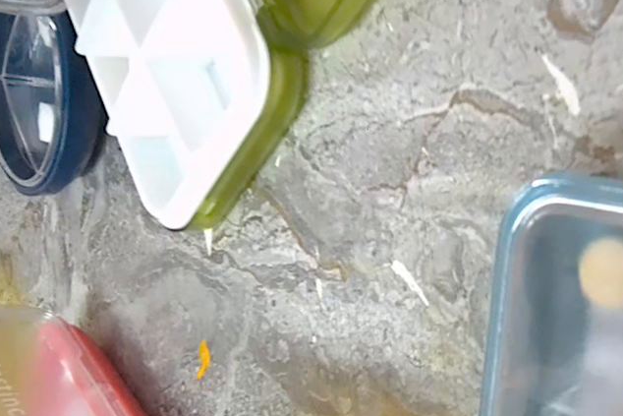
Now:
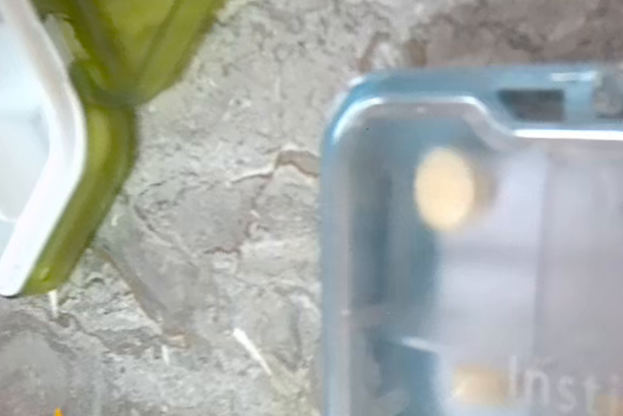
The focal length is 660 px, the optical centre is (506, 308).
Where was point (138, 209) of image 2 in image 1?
[303, 150]
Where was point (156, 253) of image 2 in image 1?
[319, 191]
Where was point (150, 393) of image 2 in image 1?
[300, 325]
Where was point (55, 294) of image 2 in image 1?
[211, 232]
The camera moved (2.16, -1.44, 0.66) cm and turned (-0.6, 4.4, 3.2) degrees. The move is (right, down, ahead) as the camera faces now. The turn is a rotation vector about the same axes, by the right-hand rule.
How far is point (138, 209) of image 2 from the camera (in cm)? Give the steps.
In image 1: (303, 150)
Lens distortion: small, but non-square pixels can throw off triangulation
Estimated depth ~ 16.0 cm
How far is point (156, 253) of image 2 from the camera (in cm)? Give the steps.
In image 1: (319, 191)
Lens distortion: small, but non-square pixels can throw off triangulation
Estimated depth ~ 15.9 cm
